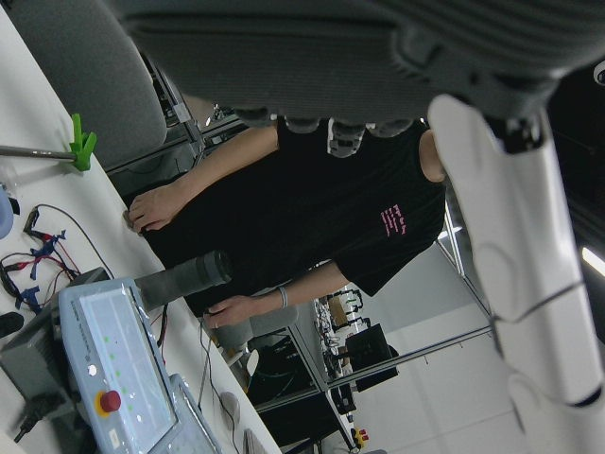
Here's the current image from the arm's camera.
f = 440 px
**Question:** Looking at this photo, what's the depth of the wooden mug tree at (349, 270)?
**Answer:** I can't answer that: there isn't a wooden mug tree in the photo.

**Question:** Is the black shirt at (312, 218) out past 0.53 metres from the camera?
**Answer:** yes

